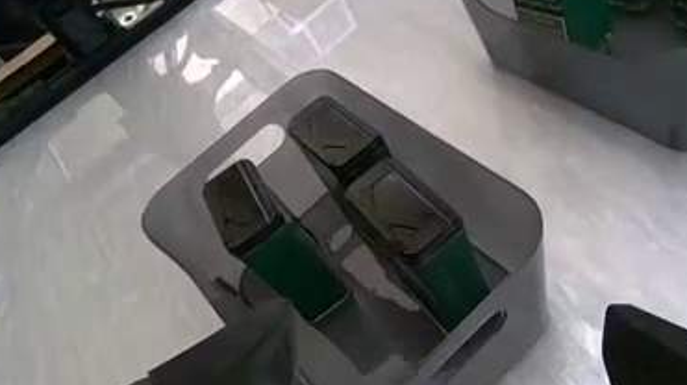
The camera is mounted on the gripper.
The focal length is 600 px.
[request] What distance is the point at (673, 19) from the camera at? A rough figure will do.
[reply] ~37 cm
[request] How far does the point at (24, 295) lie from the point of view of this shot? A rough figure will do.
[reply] ~49 cm
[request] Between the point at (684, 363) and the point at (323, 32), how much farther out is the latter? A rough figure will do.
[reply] ~47 cm
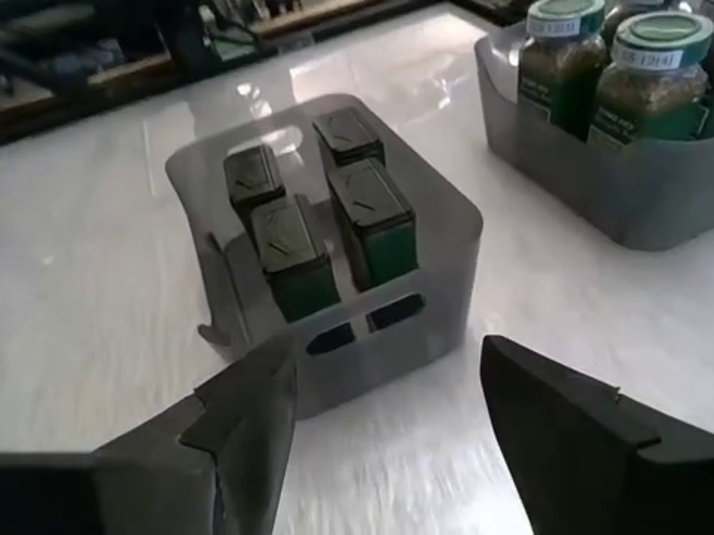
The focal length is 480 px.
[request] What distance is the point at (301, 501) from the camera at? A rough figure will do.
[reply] ~23 cm
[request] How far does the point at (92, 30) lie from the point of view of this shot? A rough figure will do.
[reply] ~85 cm
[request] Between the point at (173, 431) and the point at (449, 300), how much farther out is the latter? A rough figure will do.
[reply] ~17 cm
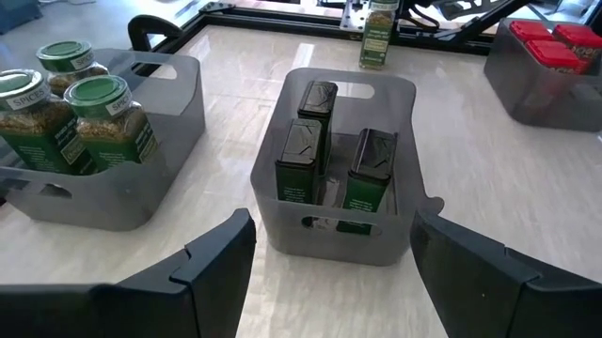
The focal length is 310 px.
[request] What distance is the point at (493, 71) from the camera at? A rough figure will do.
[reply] ~50 cm
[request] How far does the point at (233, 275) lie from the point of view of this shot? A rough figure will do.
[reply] ~8 cm
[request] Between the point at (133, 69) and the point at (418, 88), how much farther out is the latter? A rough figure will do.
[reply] ~13 cm
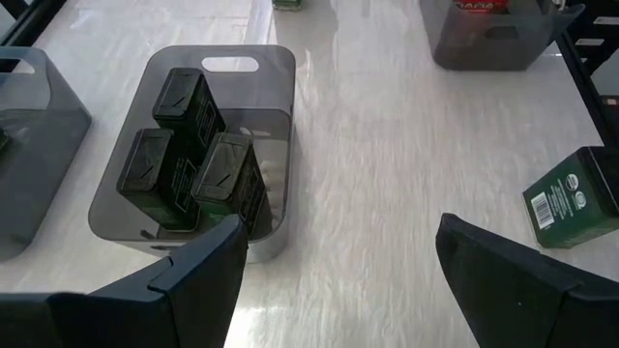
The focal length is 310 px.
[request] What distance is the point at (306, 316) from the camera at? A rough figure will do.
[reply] ~27 cm
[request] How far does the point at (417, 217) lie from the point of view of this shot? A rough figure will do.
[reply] ~31 cm
